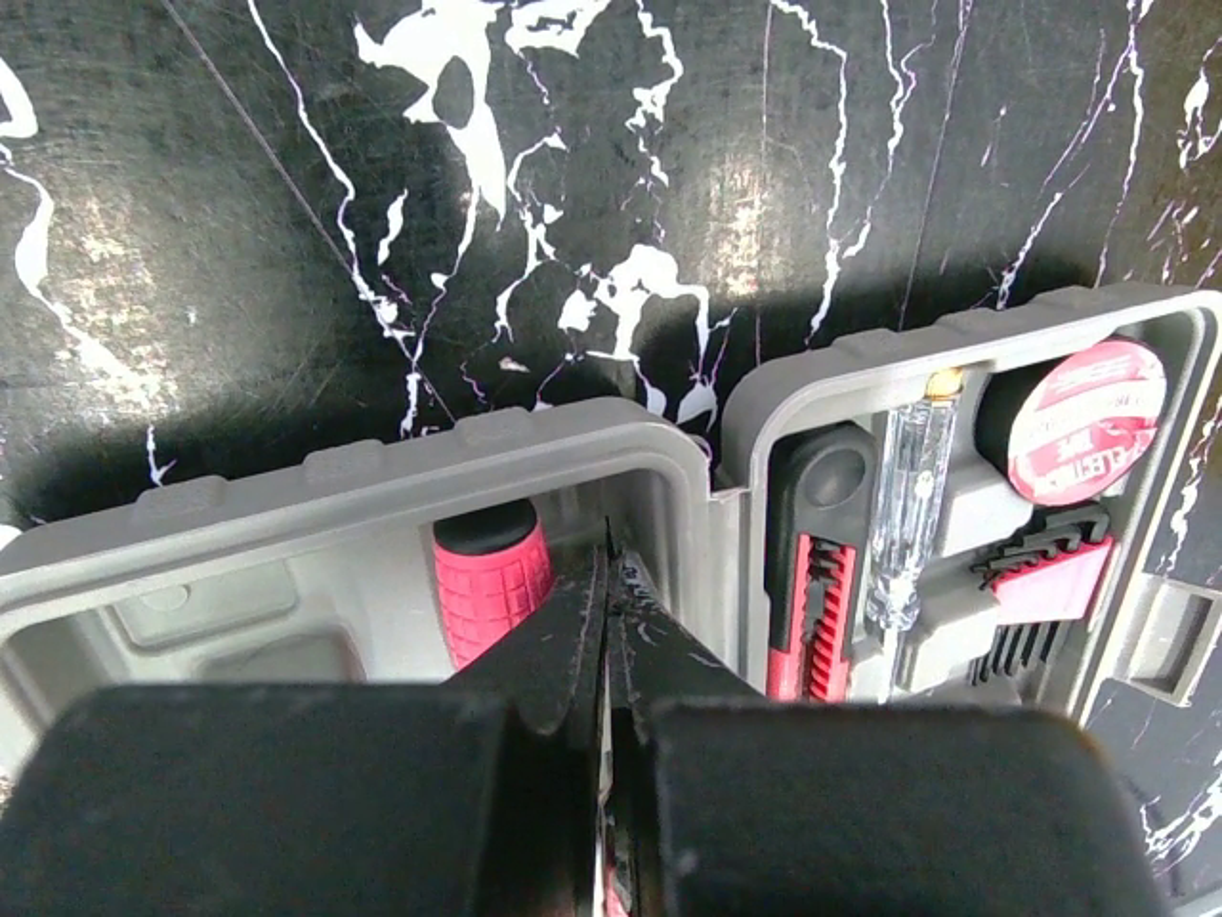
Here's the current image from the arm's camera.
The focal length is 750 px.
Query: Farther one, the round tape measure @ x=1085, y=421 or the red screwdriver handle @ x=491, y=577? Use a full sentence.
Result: Ranking the round tape measure @ x=1085, y=421 and the red screwdriver handle @ x=491, y=577 by depth, the farther comes out as the round tape measure.
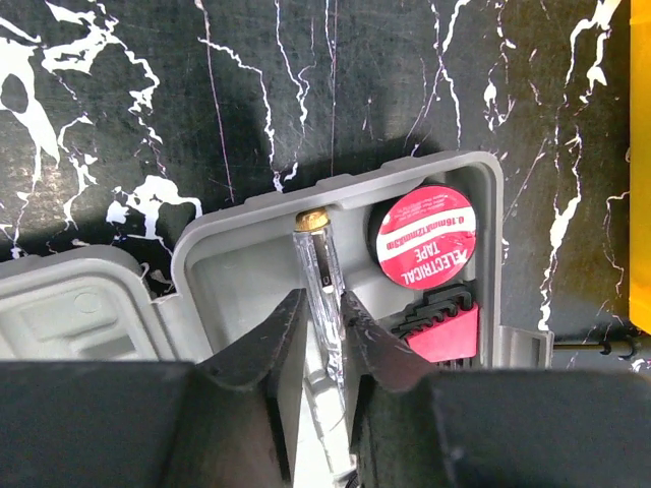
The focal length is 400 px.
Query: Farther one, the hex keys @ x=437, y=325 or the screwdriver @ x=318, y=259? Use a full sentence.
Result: Ranking the hex keys @ x=437, y=325 and the screwdriver @ x=318, y=259 by depth, the farther comes out as the hex keys.
